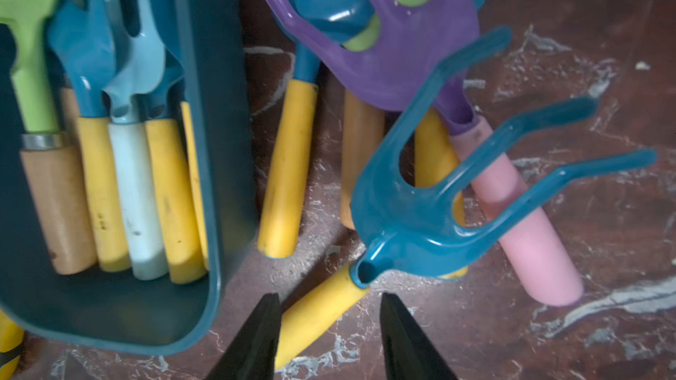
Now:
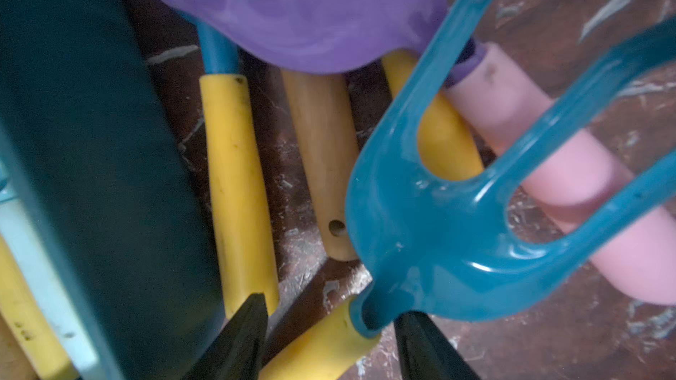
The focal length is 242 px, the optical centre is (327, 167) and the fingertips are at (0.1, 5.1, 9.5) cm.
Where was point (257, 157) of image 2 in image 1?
[310, 143]
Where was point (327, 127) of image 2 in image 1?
[367, 138]
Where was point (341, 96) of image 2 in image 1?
[381, 122]
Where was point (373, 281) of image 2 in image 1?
[366, 251]
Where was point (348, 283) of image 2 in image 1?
[347, 250]
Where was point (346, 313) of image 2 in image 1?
[347, 272]
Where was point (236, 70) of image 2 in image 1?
[314, 80]
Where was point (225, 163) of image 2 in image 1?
[291, 141]
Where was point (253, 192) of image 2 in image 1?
[302, 166]
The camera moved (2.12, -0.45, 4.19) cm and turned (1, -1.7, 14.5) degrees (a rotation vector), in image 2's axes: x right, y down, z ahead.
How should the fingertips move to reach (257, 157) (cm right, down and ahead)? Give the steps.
Match in image 1: (310, 143)
Lens distortion: small
Corrected for the turn = (310, 143) rotated by (-1, 1.7, -14.5) degrees = (312, 151)
Shift in x = 312 − 257 = 55 px
Pixels from centre = 312 − 327 = -15 px
Depth = (focal length × move right − pixels from centre × move ahead) ÷ shift = (242 × 2.12 − (-15) × 4.19) ÷ 55 = (513.04 − (-62.85)) ÷ 55 = 575.89 ÷ 55 = 10.5 cm
Right of the camera = (x − centre x) × depth ÷ focal length = (257 − 327) × 10.5 ÷ 242 = -3.0 cm
Down from the camera = (y − centre y) × depth ÷ focal length = (157 − 167) × 10.5 ÷ 242 = -0.4 cm
Offset = (right, down, depth) − fingertips = (-3.0, -0.4, 10.5) − (0.1, 5.1, 9.5) = (-3.1, -5.5, 1.0) cm
Would closing now pinch that exact spot? no
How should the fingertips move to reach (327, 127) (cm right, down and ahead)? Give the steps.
Match in image 1: (367, 138)
Lens distortion: small
Corrected for the turn = (367, 138) rotated by (-1, 1.7, -14.5) degrees = (366, 132)
Shift in x = 366 − 327 = 39 px
Pixels from centre = 366 − 327 = 39 px
Depth = (focal length × move right − pixels from centre × move ahead) ÷ shift = (242 × 2.12 − 39 × 4.19) ÷ 39 = (513.04 − 163.41) ÷ 39 = 349.63 ÷ 39 = 9.0 cm
Right of the camera = (x − centre x) × depth ÷ focal length = (327 − 327) × 9.0 ÷ 242 = 0.0 cm
Down from the camera = (y − centre y) × depth ÷ focal length = (127 − 167) × 9.0 ÷ 242 = -1.5 cm
Offset = (right, down, depth) − fingertips = (0.0, -1.5, 9.0) − (0.1, 5.1, 9.5) = (-0.1, -6.6, -0.5) cm
Would closing now pinch that exact spot? no
